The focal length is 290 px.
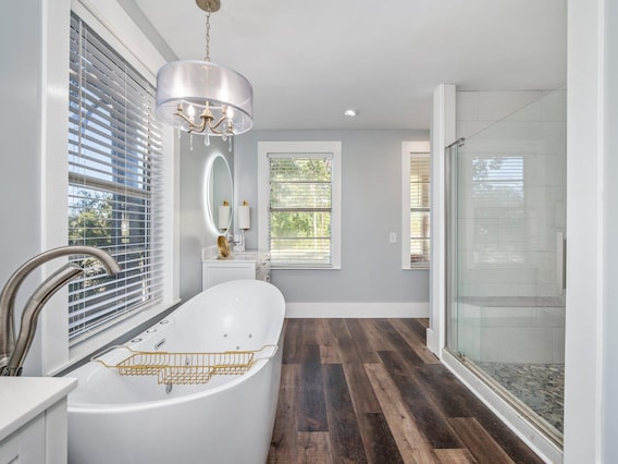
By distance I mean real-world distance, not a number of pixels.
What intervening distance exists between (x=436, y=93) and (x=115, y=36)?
237cm

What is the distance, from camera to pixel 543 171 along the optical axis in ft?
5.27

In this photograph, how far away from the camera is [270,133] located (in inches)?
144

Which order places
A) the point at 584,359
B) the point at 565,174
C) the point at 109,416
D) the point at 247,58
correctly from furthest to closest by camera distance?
1. the point at 247,58
2. the point at 565,174
3. the point at 584,359
4. the point at 109,416

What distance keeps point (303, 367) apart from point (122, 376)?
4.70ft

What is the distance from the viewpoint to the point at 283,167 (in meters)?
3.72

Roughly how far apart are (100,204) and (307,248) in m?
2.50

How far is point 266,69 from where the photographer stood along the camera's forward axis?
224cm

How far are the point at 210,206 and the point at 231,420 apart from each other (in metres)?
2.18

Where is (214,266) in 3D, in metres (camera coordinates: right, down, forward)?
(-0.84, 0.31, 2.61)

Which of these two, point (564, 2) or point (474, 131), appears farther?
point (474, 131)

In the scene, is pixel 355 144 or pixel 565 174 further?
pixel 355 144

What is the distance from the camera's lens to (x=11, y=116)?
3.04ft

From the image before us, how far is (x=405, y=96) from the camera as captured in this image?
8.79 feet

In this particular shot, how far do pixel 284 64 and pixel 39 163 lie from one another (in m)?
1.70

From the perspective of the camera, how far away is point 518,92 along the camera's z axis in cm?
257

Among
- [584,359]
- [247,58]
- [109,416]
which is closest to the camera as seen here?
[109,416]

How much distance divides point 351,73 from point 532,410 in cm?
249

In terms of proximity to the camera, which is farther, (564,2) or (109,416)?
(564,2)

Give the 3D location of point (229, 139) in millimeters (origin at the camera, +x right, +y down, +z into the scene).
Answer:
(-947, -1091, 3456)

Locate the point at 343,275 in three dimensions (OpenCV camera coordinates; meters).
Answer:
(0.43, 0.54, 3.65)

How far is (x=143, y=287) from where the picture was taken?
1884 millimetres

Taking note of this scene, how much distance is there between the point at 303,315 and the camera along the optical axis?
12.0 ft
